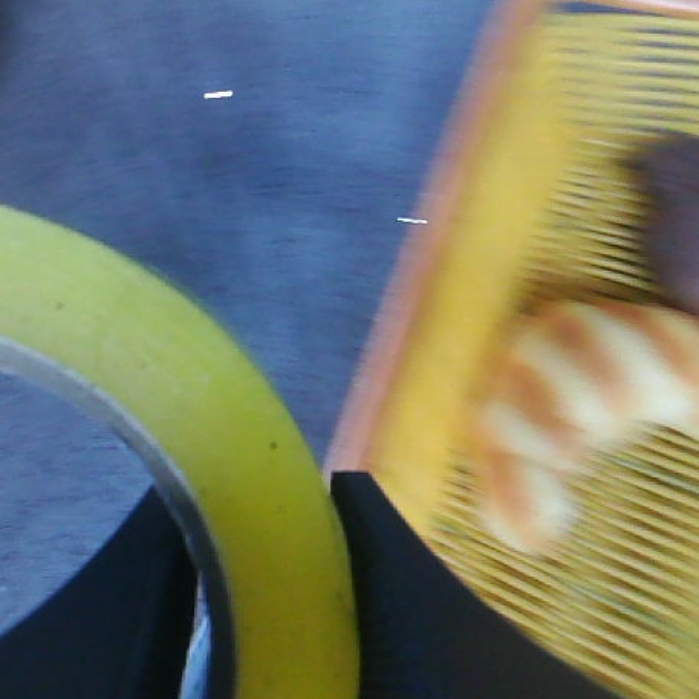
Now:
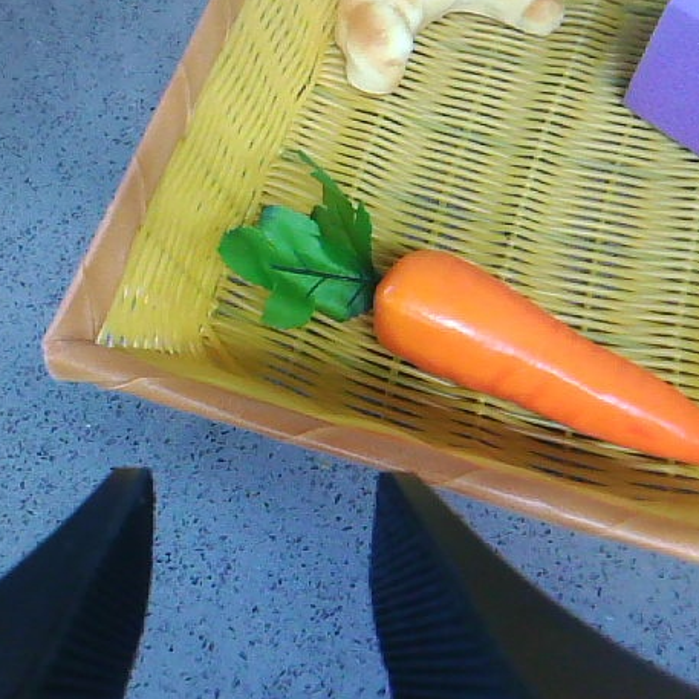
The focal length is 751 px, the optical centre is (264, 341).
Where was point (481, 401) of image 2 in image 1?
out of view
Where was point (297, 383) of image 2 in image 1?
out of view
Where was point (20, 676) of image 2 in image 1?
on the gripper
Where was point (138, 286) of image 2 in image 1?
out of view
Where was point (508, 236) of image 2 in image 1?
out of view
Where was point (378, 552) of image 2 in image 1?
on the gripper
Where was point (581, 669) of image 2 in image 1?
on the gripper
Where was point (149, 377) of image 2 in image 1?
out of view
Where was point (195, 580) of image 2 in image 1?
out of view
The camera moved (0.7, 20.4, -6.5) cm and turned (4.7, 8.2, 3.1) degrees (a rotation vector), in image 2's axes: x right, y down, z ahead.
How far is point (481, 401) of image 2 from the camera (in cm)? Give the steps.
Same point in image 1: out of view, so can't triangulate
Depth by eye ~ 28.1 cm
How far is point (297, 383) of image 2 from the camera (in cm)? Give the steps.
Same point in image 1: out of view, so can't triangulate
Depth by eye ~ 28.3 cm
